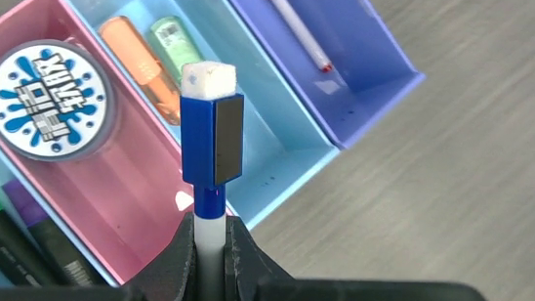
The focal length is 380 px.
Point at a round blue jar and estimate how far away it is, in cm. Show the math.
Location: (49, 101)
Opposite edges: (12, 51), (86, 149)
Apparent size = sqrt((86 - 12)^2 + (149 - 51)^2) = 123 px
Physical size ≈ 6.2 cm
Distance from the camera = focal length * physical size / apparent size = 380 * 6.2 / 123 = 19.2 cm
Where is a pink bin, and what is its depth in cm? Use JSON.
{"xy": [124, 193], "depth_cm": 27.9}
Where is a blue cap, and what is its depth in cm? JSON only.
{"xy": [211, 144], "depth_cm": 9.3}
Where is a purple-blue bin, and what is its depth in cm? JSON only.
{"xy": [340, 46], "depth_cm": 28.4}
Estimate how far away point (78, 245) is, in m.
0.21
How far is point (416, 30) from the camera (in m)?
0.32
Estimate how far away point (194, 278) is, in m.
0.09
